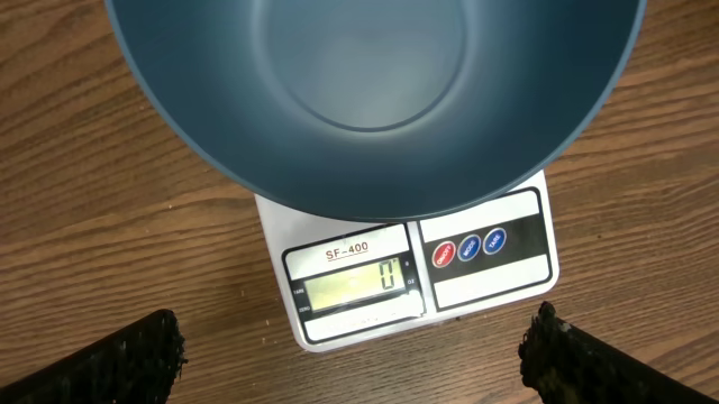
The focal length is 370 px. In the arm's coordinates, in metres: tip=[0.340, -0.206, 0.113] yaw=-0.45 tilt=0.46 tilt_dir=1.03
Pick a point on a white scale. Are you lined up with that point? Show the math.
White scale: pixel (378, 279)
Where the gripper would land: (351, 267)
Gap right in the picture ≈ 0.015 m
Gap up in the picture ≈ -0.007 m
Picture right, in the arm's axes = (cos(yaw), sin(yaw)) = (cos(-0.45), sin(-0.45)) = (0.900, -0.435)
Picture up, in the arm's axes = (-sin(yaw), cos(yaw)) = (0.435, 0.900)
Move = gap right × picture right + gap up × picture up = 0.015 × (0.900, -0.435) + (-0.007) × (0.435, 0.900) = (0.010, -0.013) m
Goal = tip + move = (0.340, -0.206) + (0.010, -0.013) = (0.350, -0.219) m
Distance to move = √(0.010² + (-0.013)²) = 0.016 m
Lined up (within 0.02 m)? 0.016 < 0.02, so yes
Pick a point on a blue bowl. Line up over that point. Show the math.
Blue bowl: pixel (378, 108)
Where the gripper would land: (351, 267)
Gap right in the picture ≈ 0.012 m
Gap up in the picture ≈ 0.080 m
Picture right, in the arm's axes = (cos(yaw), sin(yaw)) = (cos(-0.45), sin(-0.45)) = (0.900, -0.435)
Picture up, in the arm's axes = (-sin(yaw), cos(yaw)) = (0.435, 0.900)
Move = gap right × picture right + gap up × picture up = 0.012 × (0.900, -0.435) + 0.080 × (0.435, 0.900) = (0.046, 0.067) m
Goal = tip + move = (0.340, -0.206) + (0.046, 0.067) = (0.386, -0.139) m
Distance to move = √(0.046² + 0.067²) = 0.081 m
Lined up before moving (within 0.02 m)? 0.081 ≥ 0.02, so no
